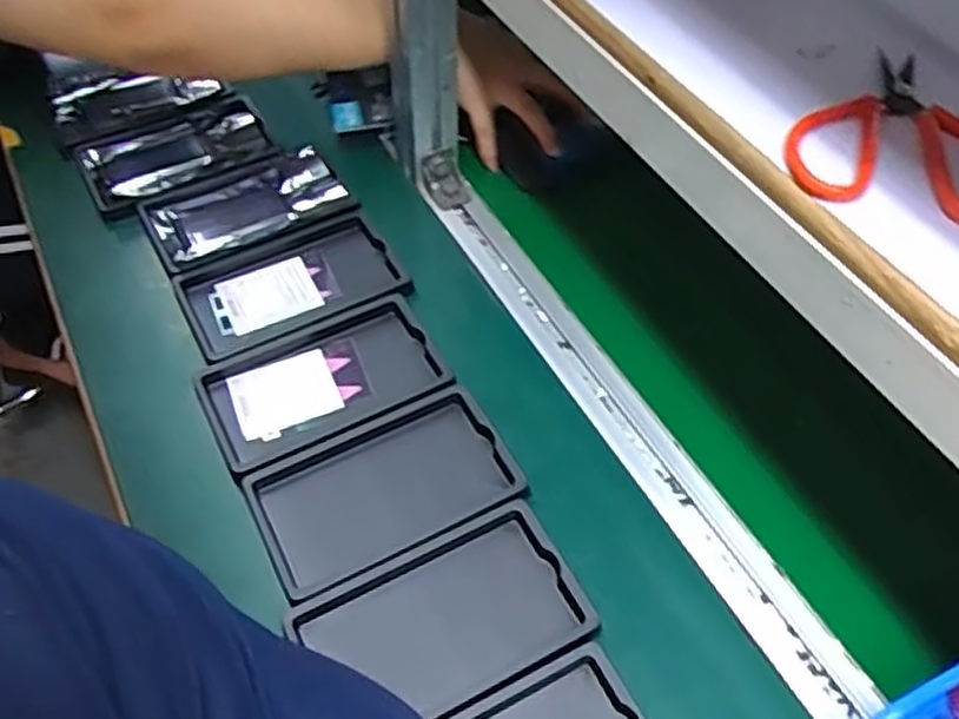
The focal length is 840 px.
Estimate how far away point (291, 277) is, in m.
0.624
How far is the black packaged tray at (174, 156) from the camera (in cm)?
72.0
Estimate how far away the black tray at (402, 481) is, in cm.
53.4
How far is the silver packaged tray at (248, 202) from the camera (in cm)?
68.1
